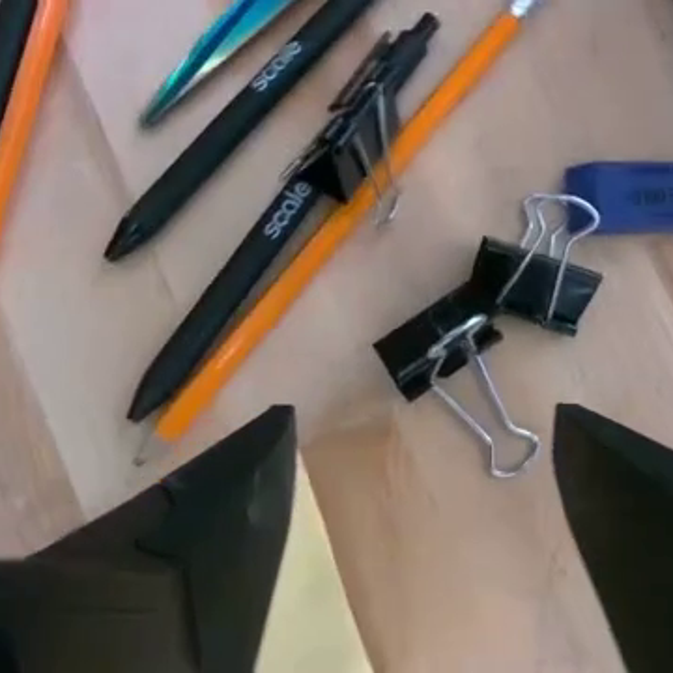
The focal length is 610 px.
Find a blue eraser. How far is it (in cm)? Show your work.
Location: (655, 197)
Edge pixels: (655, 163), (655, 232)
Size in pixels = 232 - 163 = 69 px
Physical size ≈ 2.0 cm
Depth = focal length · physical size / size in pixels = 610 · 2.0 / 69 = 17.7 cm
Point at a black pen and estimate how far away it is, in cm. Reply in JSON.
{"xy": [148, 215], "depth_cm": 17.1}
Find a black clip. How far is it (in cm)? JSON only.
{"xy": [348, 148], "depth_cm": 14.8}
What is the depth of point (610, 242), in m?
0.179
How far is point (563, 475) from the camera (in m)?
0.102
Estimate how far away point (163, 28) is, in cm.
18.4
